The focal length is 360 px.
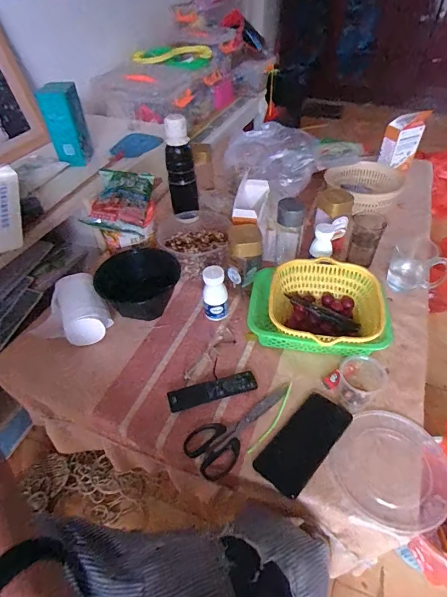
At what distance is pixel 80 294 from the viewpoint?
70.5cm

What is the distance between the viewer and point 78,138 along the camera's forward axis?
38.13 inches

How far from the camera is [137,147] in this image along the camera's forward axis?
1.097 m

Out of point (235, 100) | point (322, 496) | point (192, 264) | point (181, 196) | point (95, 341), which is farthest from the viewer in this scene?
point (235, 100)

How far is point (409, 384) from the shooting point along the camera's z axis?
614mm

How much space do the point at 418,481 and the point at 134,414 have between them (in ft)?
1.429

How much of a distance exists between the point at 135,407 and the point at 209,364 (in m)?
0.143

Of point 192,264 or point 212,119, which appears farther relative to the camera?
point 212,119

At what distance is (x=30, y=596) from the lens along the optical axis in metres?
0.276

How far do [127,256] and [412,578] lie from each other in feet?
3.023

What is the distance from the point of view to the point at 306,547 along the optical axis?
0.424m

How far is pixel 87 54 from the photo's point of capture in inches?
51.41

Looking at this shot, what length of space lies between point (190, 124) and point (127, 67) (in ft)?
0.912

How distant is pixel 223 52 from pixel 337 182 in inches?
33.52

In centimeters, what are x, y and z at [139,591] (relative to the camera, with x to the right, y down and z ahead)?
(-9.1, 31.6, 38.6)

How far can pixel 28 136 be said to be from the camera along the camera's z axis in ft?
3.482

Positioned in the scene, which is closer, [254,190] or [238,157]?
[254,190]

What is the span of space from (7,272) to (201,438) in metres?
0.635

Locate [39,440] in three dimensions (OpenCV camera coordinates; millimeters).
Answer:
(-509, 393, 1007)

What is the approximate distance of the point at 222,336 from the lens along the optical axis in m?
0.695

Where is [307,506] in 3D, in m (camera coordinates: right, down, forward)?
(0.117, 0.288, 0.494)

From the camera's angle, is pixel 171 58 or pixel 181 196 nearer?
pixel 181 196

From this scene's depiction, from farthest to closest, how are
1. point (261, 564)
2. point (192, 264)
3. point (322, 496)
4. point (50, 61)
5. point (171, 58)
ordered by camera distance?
point (171, 58) > point (50, 61) > point (192, 264) > point (322, 496) > point (261, 564)
